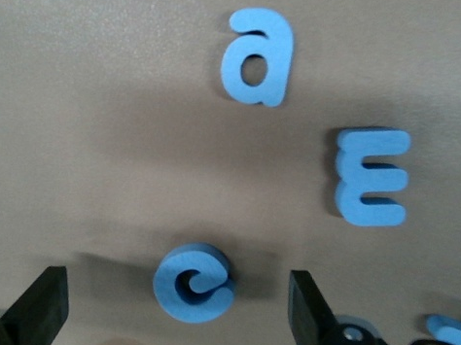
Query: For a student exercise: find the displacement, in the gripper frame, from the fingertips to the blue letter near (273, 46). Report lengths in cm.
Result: 3.5 cm right / 9.9 cm up / 2.4 cm back
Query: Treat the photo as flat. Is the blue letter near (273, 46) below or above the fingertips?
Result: above
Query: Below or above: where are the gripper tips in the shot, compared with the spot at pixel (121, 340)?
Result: above
